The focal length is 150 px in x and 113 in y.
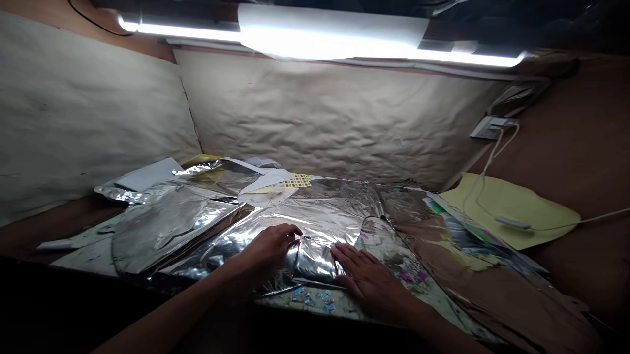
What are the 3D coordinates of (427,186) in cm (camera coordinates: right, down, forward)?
(57.3, 6.3, 73.8)

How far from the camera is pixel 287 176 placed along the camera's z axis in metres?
0.716

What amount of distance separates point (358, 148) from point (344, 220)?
385mm

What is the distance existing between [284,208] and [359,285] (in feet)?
1.000

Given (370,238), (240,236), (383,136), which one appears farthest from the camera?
(383,136)

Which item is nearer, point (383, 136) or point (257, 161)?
point (383, 136)

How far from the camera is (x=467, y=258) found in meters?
0.406

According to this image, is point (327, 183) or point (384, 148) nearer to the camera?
point (384, 148)

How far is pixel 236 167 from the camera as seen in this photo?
711mm

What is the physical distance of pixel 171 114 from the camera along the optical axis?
1.823ft

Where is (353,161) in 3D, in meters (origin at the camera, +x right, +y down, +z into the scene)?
(0.202, -0.089, 0.685)

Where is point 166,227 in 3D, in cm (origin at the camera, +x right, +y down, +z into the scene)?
(-35.7, 17.1, 38.9)

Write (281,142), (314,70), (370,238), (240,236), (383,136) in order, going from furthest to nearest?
(281,142) → (383,136) → (314,70) → (370,238) → (240,236)

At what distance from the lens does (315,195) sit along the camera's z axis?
597 millimetres

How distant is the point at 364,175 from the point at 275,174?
0.422 metres

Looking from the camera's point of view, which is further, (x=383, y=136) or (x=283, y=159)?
(x=283, y=159)

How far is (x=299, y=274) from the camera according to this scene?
30.5 centimetres

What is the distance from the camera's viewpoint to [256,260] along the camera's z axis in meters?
0.271

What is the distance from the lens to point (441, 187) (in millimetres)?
730

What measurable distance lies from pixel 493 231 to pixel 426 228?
0.210 metres

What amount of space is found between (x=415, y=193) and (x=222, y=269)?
0.789 m

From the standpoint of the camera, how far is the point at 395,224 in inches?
19.37

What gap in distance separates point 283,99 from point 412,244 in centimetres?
73.0
